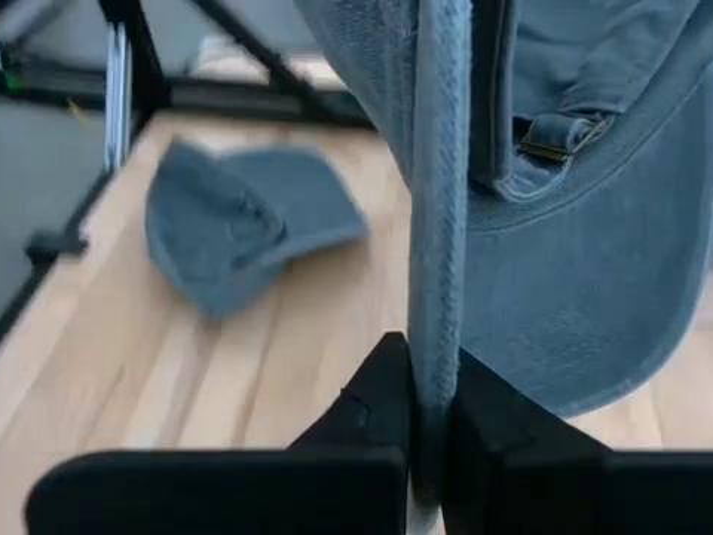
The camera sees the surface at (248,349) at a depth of 424 mm.
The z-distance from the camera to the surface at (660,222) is 175 mm.
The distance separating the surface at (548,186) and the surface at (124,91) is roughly 550 mm.
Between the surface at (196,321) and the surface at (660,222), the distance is 377 mm.
